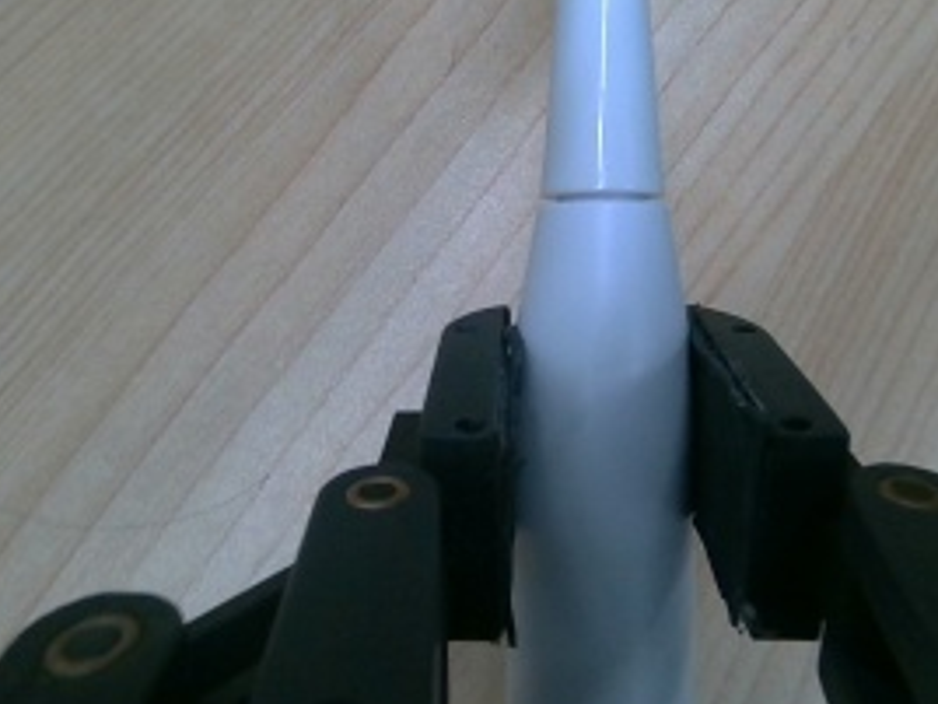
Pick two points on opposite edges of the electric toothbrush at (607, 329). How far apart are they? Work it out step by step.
Actual span ≈ 2.1 cm
Edges: (519, 329), (684, 329)
Span in pixels = 684 - 519 = 165 px
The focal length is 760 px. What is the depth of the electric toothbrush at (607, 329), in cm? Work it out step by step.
Distance = focal length · actual span / span in pixels = 760 · 2.1 / 165 = 9.7 cm
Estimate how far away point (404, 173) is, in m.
0.141
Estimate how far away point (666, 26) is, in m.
0.146
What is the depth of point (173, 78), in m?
0.142
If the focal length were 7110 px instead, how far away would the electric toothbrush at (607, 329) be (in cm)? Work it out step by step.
Distance = focal length · actual span / span in pixels = 7110 · 2.1 / 165 = 90.5 cm
